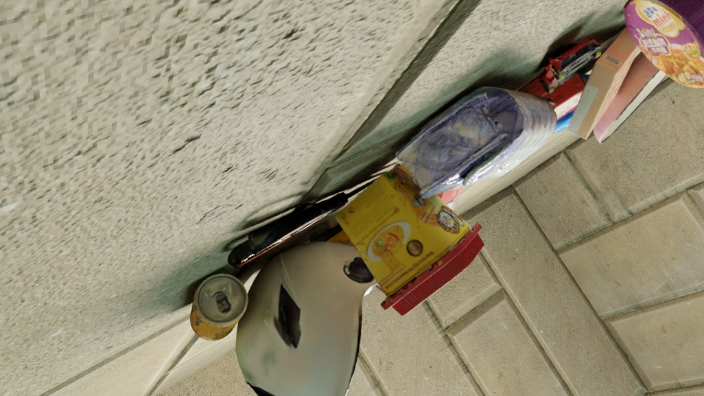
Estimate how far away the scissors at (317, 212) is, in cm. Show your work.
Edges: (228, 261), (387, 168)
Actual size across the view ≈ 19.2 cm
Size in pixels = √((387 − 228)² + (261 − 168)²) = 184 px
Focal length ≈ 630 px
Depth = focal length × actual size / size in pixels = 630 × 19.2 / 184 = 65.7 cm
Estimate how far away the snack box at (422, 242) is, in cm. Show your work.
Edges: (381, 290), (465, 221)
Actual size across the view ≈ 14.2 cm
Size in pixels = √((465 − 381)² + (290 − 221)²) = 109 px
Depth = focal length × actual size / size in pixels = 630 × 14.2 / 109 = 82.1 cm
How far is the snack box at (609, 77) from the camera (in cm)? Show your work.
Edges: (629, 35), (573, 134)
Actual size across the view ≈ 13.0 cm
Size in pixels = √((629 − 573)² + (134 − 35)²) = 114 px
Depth = focal length × actual size / size in pixels = 630 × 13.0 / 114 = 71.8 cm
